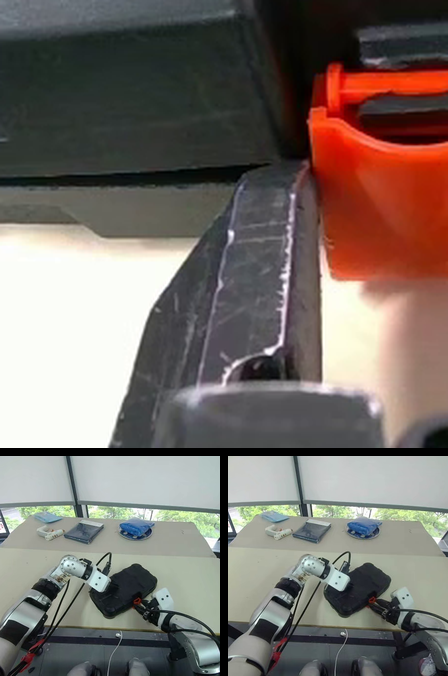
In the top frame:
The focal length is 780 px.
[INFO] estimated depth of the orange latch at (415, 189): 10 centimeters
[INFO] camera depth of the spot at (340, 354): 12 centimeters
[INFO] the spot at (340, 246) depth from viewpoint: 11 centimeters
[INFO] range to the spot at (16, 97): 10 centimeters
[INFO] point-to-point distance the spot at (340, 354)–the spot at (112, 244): 4 centimeters
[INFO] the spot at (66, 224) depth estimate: 14 centimeters
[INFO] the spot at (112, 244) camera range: 14 centimeters
